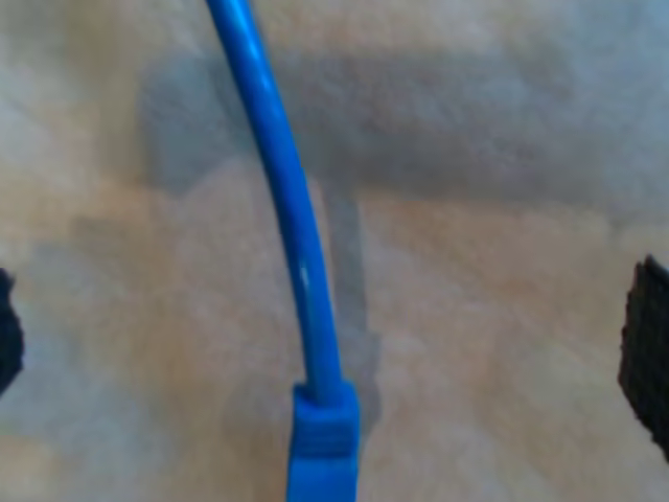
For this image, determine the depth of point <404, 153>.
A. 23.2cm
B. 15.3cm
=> B. 15.3cm
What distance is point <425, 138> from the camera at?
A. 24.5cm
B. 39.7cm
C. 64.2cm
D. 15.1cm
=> D. 15.1cm
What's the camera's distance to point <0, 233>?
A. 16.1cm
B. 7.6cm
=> A. 16.1cm
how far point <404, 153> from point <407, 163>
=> 0.3cm.
